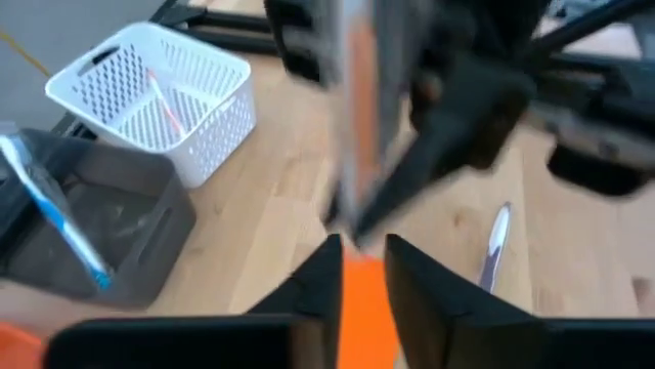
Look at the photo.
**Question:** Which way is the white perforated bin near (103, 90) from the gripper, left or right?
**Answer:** Looks like left.

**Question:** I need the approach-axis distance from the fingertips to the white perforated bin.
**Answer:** 33.0 cm from the fingertips.

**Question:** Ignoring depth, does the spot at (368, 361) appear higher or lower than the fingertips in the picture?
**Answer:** The spot at (368, 361) is lower in the picture.

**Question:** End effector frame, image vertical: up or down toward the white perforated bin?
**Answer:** Up.

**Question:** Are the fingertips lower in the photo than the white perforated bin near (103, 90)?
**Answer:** Yes.

